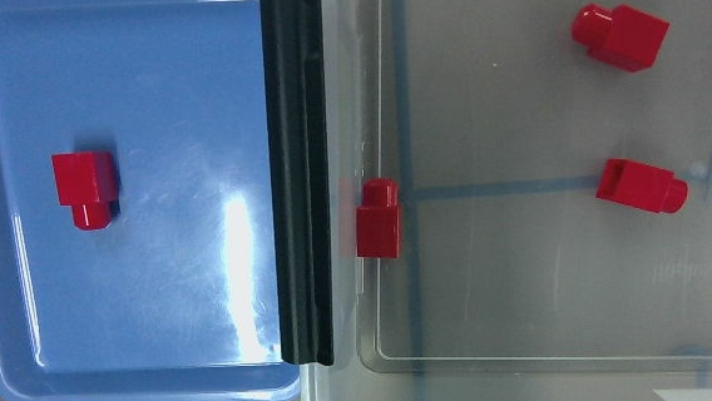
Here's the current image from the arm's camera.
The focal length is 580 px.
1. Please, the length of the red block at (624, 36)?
Approximately 6.1 centimetres.
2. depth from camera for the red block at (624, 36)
Approximately 39.8 centimetres.
